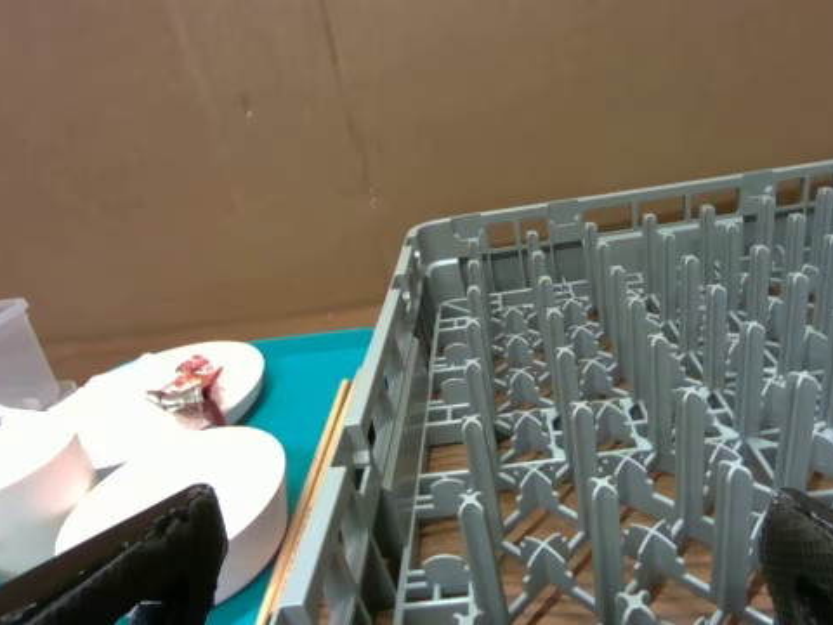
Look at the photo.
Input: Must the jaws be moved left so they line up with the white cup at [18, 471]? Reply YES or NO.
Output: YES
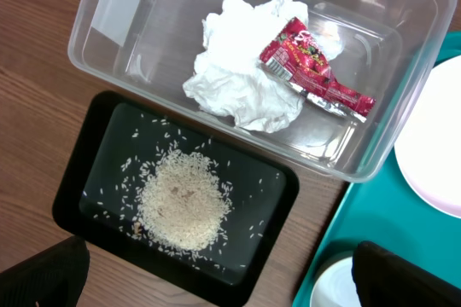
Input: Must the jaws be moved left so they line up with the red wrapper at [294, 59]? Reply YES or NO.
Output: NO
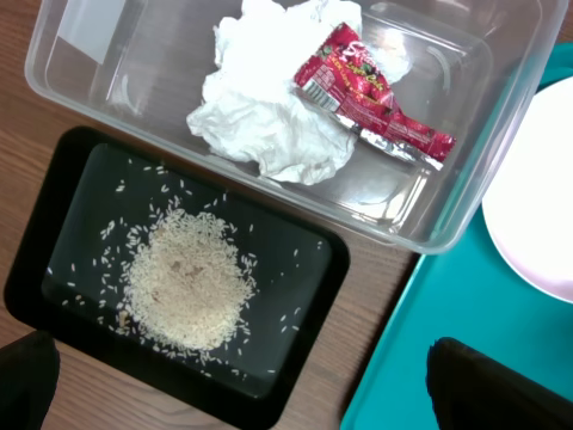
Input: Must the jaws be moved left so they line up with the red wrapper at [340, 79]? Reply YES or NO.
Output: NO
